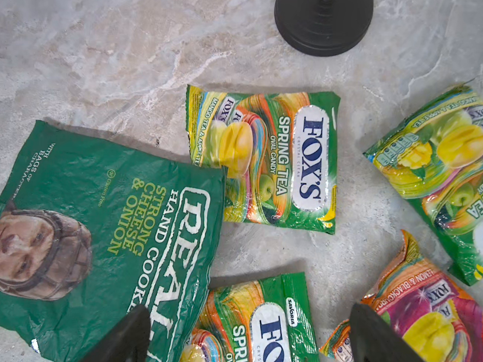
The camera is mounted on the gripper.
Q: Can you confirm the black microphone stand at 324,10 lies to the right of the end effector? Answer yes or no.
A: yes
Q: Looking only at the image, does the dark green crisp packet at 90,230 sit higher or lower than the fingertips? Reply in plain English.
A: The dark green crisp packet at 90,230 is higher in the image.
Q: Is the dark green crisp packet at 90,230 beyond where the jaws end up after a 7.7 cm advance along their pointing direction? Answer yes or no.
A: yes
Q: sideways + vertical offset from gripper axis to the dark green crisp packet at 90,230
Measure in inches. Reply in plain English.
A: To center the dark green crisp packet at 90,230 on the tool axis, the gripper moves 6 in left and 3 in down.
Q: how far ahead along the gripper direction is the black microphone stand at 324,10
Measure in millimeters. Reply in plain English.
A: The gripper's remaining advance to be level with the black microphone stand at 324,10 is 272 mm.
